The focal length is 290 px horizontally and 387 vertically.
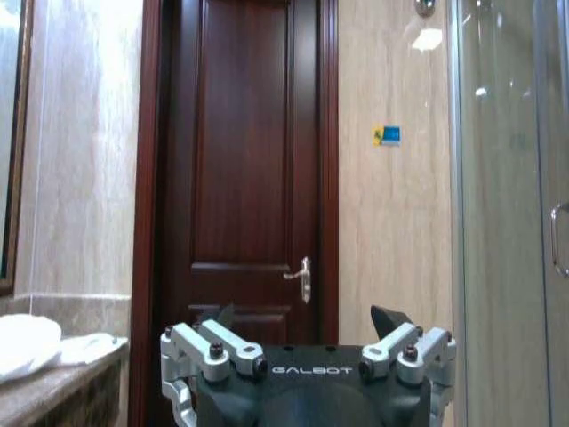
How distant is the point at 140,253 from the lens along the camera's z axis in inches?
44.14

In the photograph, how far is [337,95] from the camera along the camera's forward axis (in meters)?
1.213

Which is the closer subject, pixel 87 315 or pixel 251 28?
pixel 87 315

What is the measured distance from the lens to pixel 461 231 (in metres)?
1.195

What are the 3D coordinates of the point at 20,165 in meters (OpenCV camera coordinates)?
(-0.989, -0.141, 1.073)

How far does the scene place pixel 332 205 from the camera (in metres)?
1.171

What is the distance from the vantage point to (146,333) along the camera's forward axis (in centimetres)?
110.0

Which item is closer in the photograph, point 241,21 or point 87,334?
point 87,334

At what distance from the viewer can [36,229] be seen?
1.111 metres

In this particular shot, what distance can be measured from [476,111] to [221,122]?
3.493ft

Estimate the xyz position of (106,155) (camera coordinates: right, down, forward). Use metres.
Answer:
(-0.724, -0.184, 1.153)

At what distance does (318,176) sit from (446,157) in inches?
21.88

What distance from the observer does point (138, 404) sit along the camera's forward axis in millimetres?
1076

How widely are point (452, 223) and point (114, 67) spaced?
4.879 feet

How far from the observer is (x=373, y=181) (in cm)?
120.9

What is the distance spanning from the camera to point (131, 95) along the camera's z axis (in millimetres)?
1177

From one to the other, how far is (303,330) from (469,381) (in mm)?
659

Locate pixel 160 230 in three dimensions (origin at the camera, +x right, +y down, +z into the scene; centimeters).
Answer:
(-52.7, 4.4, 120.0)

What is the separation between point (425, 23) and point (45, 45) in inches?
62.55

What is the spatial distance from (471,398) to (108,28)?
181.4cm
